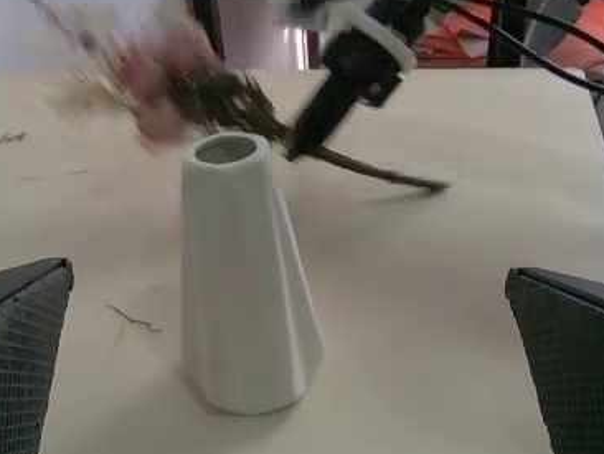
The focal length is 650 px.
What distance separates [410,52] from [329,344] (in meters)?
0.20

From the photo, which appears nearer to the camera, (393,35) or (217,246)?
(217,246)

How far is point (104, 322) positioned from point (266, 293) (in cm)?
15.2

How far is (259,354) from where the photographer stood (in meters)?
0.32

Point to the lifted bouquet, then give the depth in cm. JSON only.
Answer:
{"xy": [182, 76], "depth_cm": 40.2}

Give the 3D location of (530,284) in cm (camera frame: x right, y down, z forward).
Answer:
(3.5, 0.9, 10.2)

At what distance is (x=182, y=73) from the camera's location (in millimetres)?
402

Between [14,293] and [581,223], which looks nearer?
[14,293]

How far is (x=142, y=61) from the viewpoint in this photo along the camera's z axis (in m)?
0.40

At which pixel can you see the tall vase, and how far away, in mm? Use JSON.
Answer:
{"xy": [241, 274], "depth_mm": 302}

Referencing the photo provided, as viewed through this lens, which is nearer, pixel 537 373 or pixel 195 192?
pixel 537 373

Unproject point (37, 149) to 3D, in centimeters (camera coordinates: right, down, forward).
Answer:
(-28.9, -8.5, 69.1)

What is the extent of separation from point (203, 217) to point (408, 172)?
1.003 feet

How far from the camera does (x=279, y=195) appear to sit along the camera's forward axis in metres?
0.31

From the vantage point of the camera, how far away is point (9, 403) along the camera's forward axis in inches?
2.89

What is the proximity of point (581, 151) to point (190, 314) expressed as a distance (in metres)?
0.41

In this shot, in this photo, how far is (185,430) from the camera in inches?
13.31

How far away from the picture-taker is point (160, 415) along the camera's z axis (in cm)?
34.7

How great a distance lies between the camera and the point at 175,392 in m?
0.36
